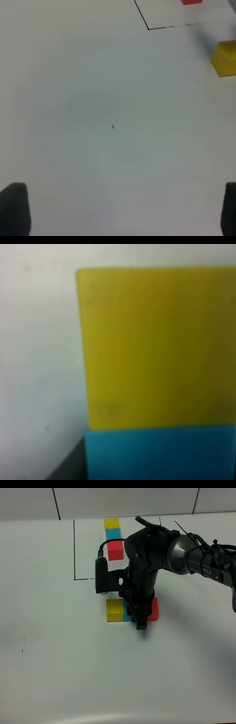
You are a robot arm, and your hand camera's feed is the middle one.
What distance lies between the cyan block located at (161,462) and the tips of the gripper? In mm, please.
24 millimeters

